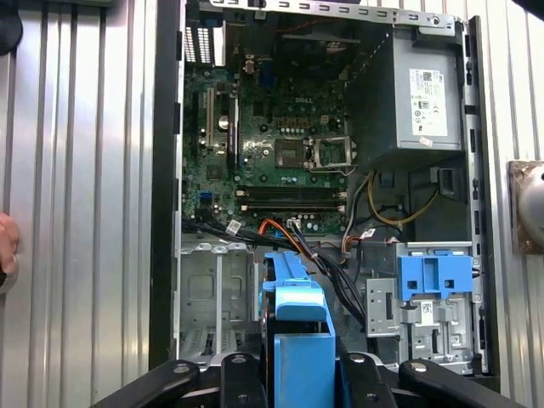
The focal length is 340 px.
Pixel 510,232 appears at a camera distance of 0.560 meters.
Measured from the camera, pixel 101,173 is 0.482 meters away.
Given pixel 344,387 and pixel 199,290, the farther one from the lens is pixel 199,290.
